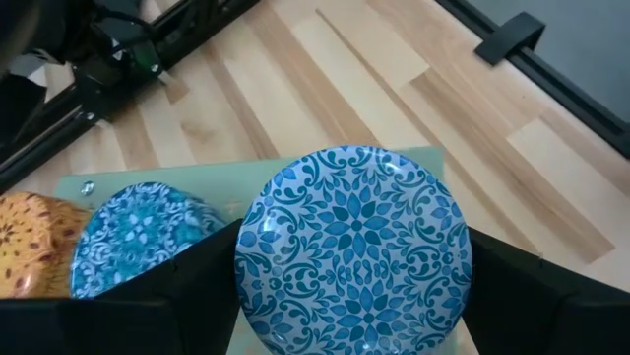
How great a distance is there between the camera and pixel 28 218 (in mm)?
163

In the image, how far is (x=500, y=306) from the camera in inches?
2.94

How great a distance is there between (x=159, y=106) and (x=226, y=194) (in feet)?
1.147

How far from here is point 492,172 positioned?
28.0cm

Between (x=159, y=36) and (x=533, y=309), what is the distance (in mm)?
495

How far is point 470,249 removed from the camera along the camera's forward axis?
83 mm

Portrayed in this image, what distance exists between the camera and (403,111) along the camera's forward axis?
32.5 centimetres

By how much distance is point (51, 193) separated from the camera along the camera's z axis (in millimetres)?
456

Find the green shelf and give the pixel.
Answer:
[433,163]

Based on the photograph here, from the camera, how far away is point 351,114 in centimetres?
34.3

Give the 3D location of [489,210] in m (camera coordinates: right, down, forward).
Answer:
(0.148, 0.026, 0.271)

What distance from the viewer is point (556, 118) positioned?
10.93 inches

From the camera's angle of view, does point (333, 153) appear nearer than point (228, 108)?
Yes

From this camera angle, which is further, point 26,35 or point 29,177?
point 29,177

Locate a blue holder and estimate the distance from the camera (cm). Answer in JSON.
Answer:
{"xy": [354, 217], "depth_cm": 8.2}

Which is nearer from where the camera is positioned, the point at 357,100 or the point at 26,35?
the point at 26,35

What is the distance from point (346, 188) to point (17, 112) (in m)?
0.287

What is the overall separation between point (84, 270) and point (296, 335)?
0.372ft

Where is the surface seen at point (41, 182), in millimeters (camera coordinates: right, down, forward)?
(-411, 4, 471)
